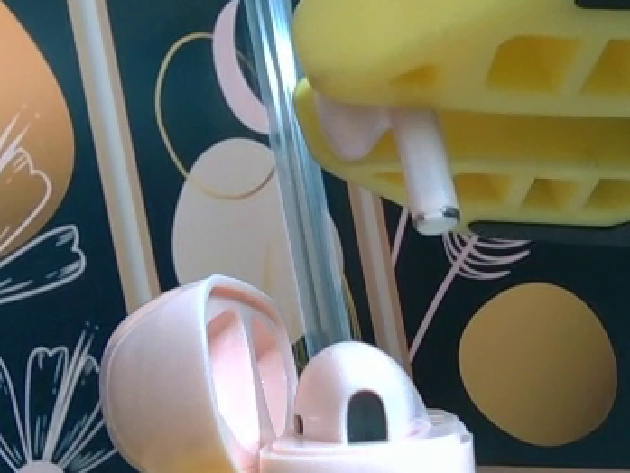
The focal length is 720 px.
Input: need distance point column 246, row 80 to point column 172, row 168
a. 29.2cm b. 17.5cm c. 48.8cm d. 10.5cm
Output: b
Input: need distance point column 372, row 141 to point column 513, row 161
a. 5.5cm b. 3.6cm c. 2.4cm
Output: c
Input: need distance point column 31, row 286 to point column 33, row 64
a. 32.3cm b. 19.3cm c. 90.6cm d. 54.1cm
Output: b
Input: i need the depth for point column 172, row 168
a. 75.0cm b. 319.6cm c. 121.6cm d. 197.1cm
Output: a
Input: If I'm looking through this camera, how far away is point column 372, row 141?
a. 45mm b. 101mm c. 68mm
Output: b
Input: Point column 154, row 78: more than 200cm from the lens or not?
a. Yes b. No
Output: b
